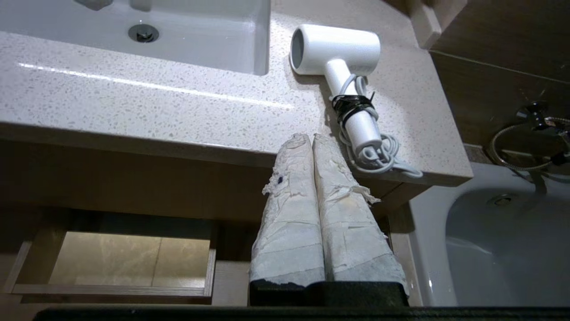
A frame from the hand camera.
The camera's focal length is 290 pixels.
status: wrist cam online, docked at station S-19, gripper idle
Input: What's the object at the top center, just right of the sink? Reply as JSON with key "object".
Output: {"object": "white hair dryer"}
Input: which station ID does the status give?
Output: Station S-19
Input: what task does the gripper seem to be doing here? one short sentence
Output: It seems to be reaching for the hair dryer on the counter, likely to pick it up or move it.
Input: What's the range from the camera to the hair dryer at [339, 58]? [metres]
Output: Depth: 0.40 m.
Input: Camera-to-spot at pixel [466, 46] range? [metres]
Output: Around 0.55 m.
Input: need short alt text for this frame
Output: A gripper with worn, tape-wrapped fingers reaches toward a bathroom counter.
